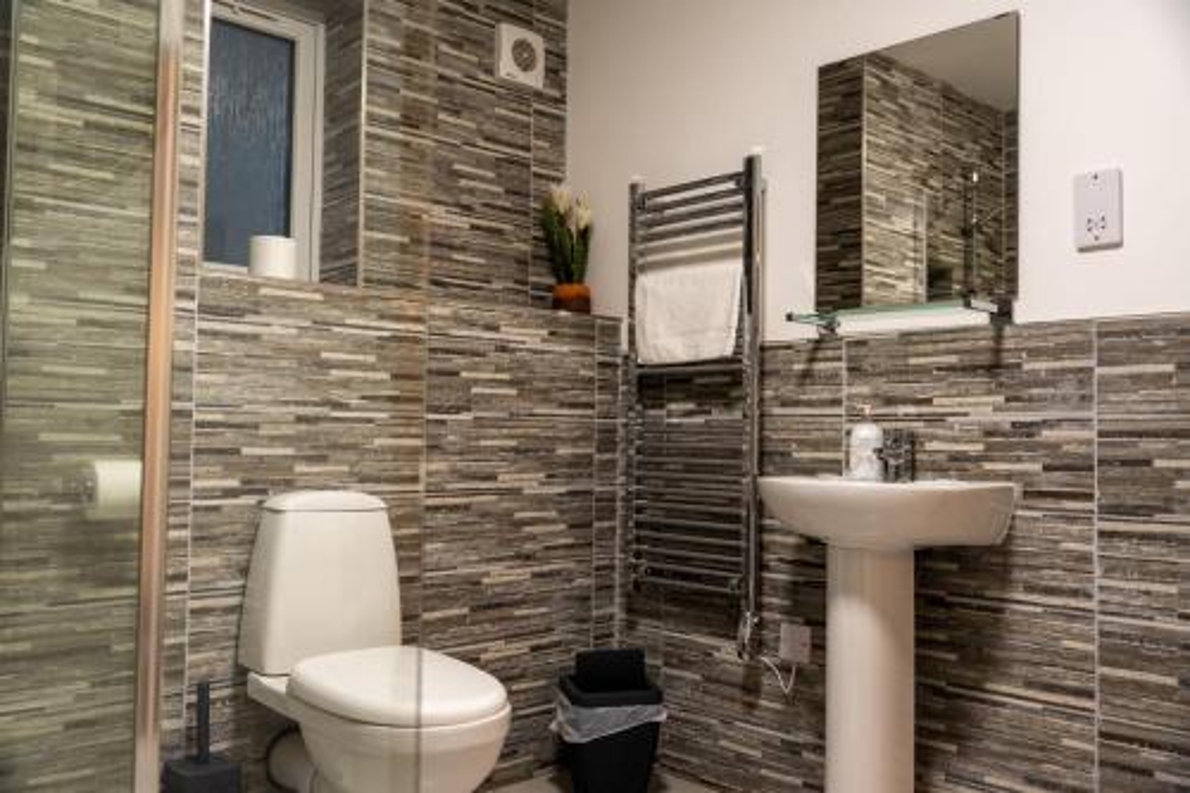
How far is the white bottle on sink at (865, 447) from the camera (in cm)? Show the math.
Edge pixels: (865, 404), (865, 480)
Real size: about 16.8 cm
Size in pixels = 480 - 404 = 76 px
Focal length: about 1020 px
Distance from the camera = focal length * real size / size in pixels = 1020 * 16.8 / 76 = 225.5 cm
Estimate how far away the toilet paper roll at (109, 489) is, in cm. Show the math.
Edge pixels: (112, 458), (112, 519)
Real size: about 6.8 cm
Size in pixels = 519 - 458 = 61 px
Distance from the camera = focal length * real size / size in pixels = 1020 * 6.8 / 61 = 113.7 cm
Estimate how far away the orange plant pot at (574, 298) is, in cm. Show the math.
Edge pixels: (552, 298), (590, 298)
Real size: about 10.8 cm
Size in pixels = 590 - 552 = 38 px
Distance from the camera = focal length * real size / size in pixels = 1020 * 10.8 / 38 = 289.9 cm
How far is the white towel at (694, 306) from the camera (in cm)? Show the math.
Edge pixels: (634, 311), (740, 311)
Real size: about 28.4 cm
Size in pixels = 740 - 634 = 106 px
Distance from the camera = focal length * real size / size in pixels = 1020 * 28.4 / 106 = 273.3 cm
